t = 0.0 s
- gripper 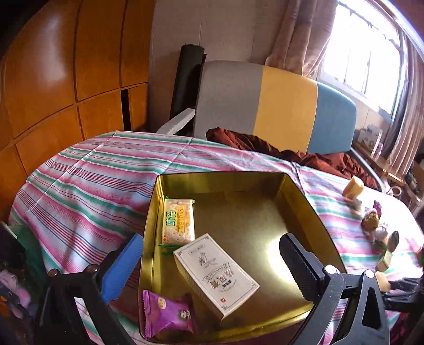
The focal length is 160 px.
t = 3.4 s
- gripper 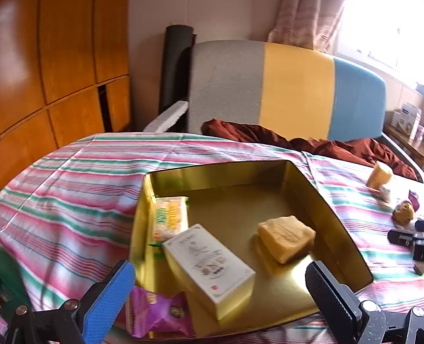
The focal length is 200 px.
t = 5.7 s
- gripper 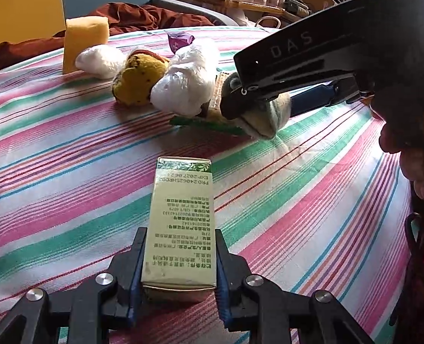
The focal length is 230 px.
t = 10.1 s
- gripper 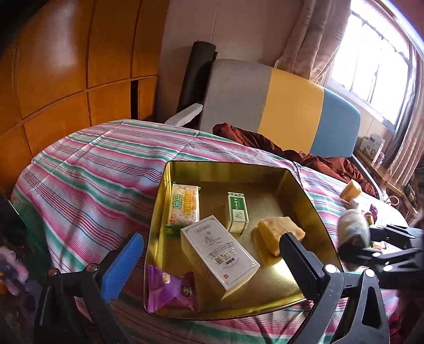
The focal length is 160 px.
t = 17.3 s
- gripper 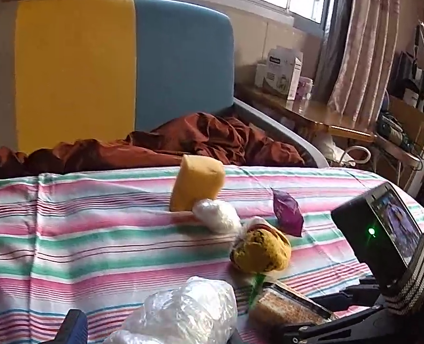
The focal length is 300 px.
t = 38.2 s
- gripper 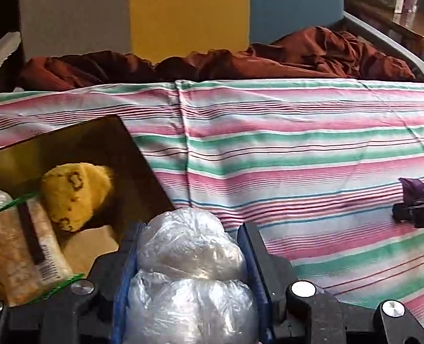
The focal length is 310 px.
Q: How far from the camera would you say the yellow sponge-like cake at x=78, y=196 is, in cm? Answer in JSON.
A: {"estimate_cm": 22.4}
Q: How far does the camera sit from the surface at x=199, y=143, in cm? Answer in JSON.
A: {"estimate_cm": 36.7}
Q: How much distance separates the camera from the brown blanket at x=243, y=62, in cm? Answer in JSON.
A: {"estimate_cm": 49.0}
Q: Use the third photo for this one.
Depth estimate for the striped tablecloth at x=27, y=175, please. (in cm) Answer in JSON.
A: {"estimate_cm": 12.9}
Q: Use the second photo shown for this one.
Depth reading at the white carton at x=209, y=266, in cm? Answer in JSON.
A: {"estimate_cm": 18.7}
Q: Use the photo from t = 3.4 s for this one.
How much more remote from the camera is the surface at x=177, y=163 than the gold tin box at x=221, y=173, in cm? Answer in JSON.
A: {"estimate_cm": 9.0}
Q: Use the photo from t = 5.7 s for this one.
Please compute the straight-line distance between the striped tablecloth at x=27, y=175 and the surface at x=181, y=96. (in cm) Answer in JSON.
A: {"estimate_cm": 12.8}
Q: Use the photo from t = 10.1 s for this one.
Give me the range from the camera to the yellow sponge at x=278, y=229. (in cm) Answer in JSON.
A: {"estimate_cm": 24.0}
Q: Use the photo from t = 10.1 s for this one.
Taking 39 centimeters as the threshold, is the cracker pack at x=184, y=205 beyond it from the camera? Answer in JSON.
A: {"estimate": false}
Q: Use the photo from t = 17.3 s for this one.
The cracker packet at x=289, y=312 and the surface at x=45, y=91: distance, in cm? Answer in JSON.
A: {"estimate_cm": 86.4}
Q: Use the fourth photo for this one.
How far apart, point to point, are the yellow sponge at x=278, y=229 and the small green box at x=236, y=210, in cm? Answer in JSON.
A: {"estimate_cm": 7.6}
